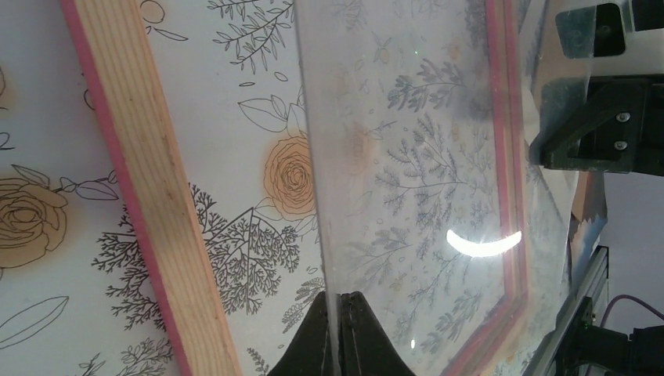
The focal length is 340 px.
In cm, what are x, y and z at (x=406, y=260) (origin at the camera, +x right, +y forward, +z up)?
(5.1, 23.5, -5.1)

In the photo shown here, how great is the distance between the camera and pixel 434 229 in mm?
257

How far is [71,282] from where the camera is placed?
0.355 ft

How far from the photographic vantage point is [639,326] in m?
0.772

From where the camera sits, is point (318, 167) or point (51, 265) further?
point (318, 167)

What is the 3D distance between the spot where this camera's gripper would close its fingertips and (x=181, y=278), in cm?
7.0

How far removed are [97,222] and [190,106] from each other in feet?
0.173

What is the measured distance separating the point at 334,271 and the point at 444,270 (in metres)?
0.124

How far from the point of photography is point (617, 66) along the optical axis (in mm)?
242

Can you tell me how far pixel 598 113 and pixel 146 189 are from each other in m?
0.276

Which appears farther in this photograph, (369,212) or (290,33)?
(369,212)

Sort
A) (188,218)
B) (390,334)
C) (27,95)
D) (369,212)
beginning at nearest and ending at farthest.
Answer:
(27,95) → (188,218) → (369,212) → (390,334)

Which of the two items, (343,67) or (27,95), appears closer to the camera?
(27,95)

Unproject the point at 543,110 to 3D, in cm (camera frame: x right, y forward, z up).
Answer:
(14.8, 23.7, 5.4)

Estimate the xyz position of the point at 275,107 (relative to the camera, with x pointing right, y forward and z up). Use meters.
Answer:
(-0.027, 0.157, 0.037)

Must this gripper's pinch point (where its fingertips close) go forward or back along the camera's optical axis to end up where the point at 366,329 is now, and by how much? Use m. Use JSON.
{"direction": "back", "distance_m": 0.027}

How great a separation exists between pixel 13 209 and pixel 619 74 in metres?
0.346

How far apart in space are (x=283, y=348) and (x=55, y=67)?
0.477 feet

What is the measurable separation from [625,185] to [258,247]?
0.858 m

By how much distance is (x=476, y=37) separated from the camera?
0.293m

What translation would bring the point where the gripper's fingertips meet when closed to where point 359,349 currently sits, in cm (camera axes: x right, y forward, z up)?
(0.3, -3.4, 0.5)

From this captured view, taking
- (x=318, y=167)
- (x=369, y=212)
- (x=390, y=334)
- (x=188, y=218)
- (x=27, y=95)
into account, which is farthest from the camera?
(x=390, y=334)

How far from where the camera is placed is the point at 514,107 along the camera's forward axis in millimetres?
317

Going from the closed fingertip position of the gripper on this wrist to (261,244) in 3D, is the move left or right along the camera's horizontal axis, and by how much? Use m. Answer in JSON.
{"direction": "left", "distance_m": 0.035}

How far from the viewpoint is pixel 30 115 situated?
0.100 metres

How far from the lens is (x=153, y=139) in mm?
122

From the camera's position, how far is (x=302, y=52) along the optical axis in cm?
16.6
